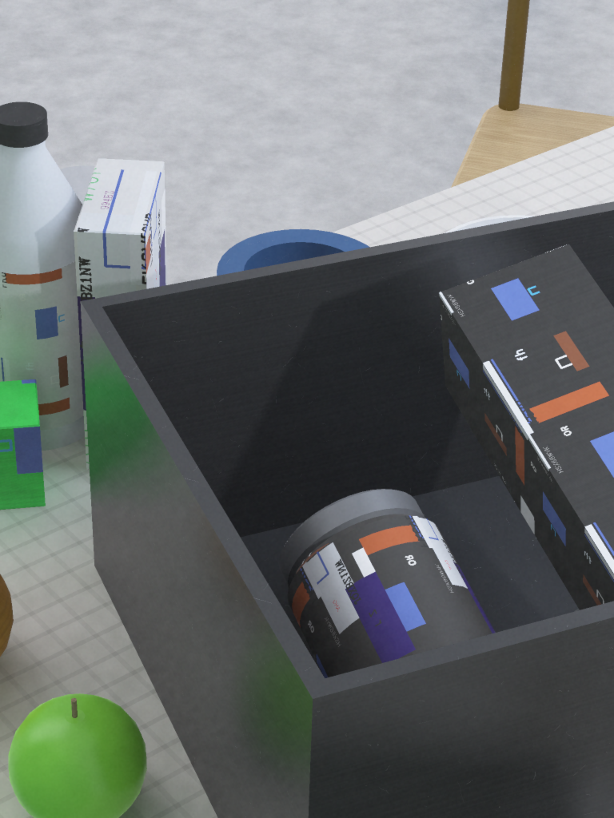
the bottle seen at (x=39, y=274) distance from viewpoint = 40.5 in
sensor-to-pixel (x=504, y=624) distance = 38.4 in
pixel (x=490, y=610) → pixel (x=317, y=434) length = 5.3 in
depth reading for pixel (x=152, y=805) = 34.2 in
